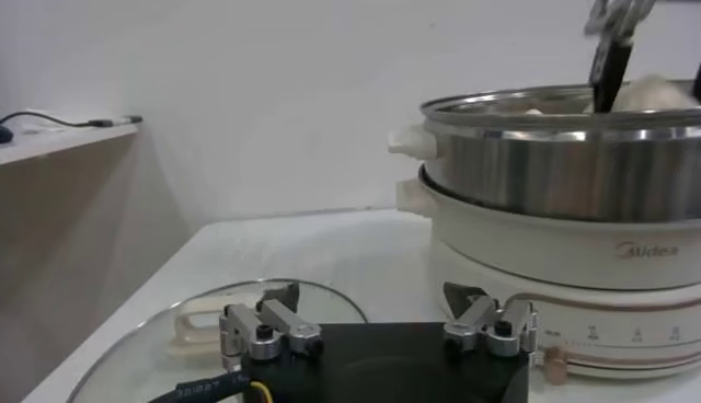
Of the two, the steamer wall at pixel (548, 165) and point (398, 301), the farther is point (398, 301).
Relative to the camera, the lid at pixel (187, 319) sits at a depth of 34.4 centimeters.
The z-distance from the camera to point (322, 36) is 62.1 centimeters.
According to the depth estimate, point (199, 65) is 64.3 centimeters from the camera.
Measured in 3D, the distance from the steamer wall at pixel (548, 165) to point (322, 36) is 49.4 centimeters.
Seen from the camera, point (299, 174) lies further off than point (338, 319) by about 30.2 centimeters.
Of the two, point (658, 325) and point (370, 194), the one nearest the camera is point (658, 325).
